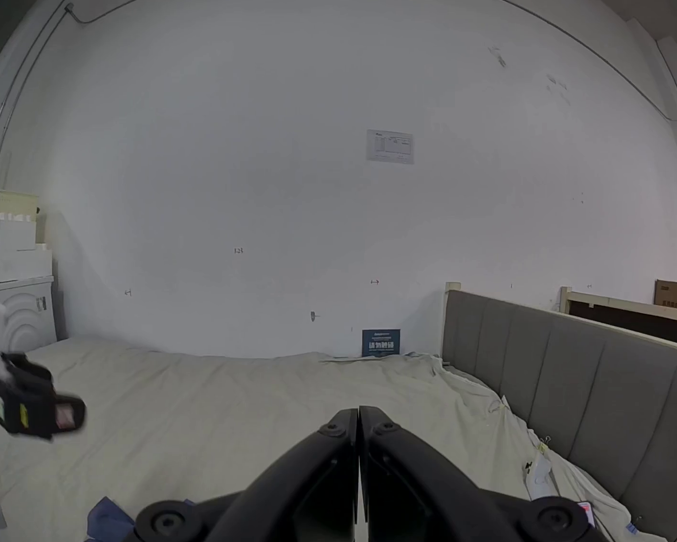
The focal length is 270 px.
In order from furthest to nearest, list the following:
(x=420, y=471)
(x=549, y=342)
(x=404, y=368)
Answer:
(x=404, y=368) > (x=549, y=342) > (x=420, y=471)

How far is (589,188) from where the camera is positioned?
4.016 feet

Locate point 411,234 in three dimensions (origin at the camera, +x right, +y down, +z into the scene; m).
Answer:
(0.326, -0.166, 1.192)

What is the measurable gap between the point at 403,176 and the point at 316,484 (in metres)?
1.264

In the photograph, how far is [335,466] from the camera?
6.8cm

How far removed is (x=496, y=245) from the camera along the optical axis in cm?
121.2

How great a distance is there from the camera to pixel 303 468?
6.1cm

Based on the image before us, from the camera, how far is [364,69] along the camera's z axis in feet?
3.788

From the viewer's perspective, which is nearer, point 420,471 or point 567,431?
point 420,471

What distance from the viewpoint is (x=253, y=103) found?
1146mm

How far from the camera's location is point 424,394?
2.381ft

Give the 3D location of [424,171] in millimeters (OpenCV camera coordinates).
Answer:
(395, -475, 1185)

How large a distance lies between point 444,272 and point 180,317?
1.271 metres

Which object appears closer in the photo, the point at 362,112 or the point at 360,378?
the point at 360,378

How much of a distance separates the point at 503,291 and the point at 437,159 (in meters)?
0.745

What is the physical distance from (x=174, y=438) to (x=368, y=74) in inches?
63.76

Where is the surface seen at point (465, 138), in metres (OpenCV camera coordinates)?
(0.630, -0.692, 1.186)

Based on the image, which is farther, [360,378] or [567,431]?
[360,378]

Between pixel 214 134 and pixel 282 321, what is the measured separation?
0.958 m

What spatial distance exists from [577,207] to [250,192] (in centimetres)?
187.3

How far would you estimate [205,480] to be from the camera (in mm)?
373

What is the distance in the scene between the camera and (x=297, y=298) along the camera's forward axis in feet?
3.862

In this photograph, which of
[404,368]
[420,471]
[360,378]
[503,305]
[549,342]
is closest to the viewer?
[420,471]
